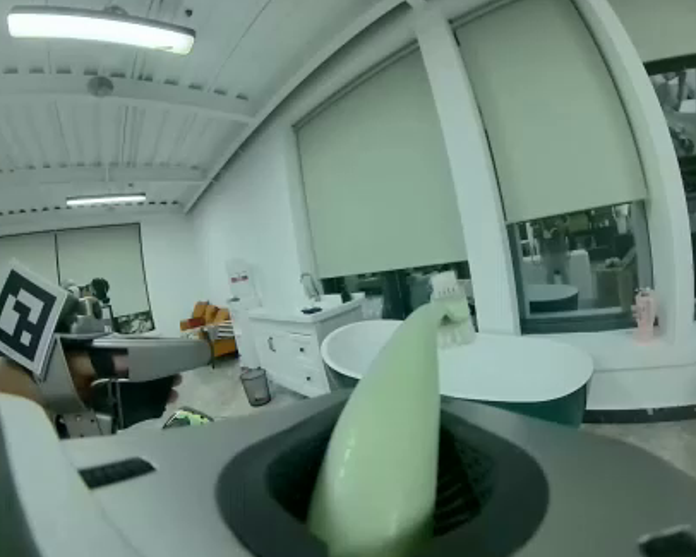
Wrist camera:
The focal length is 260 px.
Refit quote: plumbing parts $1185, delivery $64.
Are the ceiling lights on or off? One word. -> On
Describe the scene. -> A wide-angle view shows a bright room with a freestanding tub beside large windows with pale blinds drawn partway down. A white cabinet, a small bin and an orange seat are further back. Grey gripper hardware with a pale green pointed finger fills the foreground, and a black-and-white square marker is at the left.
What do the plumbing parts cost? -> $1185
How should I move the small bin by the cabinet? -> Grip it by the rim and keep it upright so nothing spills out.
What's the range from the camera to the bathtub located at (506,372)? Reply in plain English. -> Relative to the camera, the bathtub located at (506,372) sits at a depth of 1.15 m.
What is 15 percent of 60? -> 9
